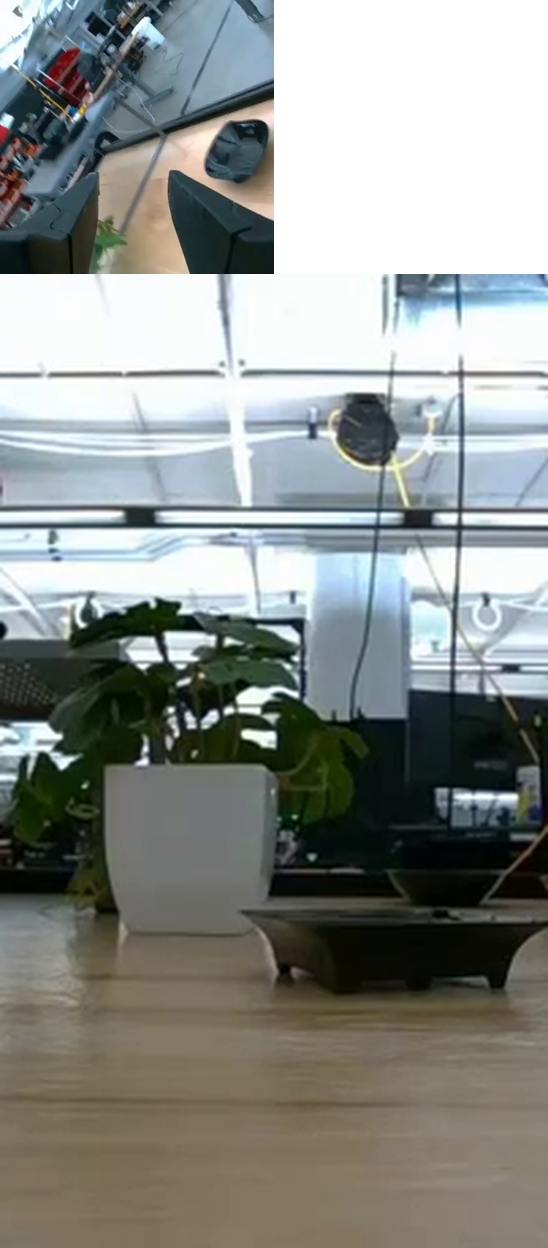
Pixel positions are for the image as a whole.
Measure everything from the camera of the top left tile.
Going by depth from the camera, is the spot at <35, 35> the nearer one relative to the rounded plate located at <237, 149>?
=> No.
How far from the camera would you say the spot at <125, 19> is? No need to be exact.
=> 547 cm.
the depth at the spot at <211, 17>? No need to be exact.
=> 363 cm.
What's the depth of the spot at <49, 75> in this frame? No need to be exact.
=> 430 cm.
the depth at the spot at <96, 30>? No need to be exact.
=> 500 cm.
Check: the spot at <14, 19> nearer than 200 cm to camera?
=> No.
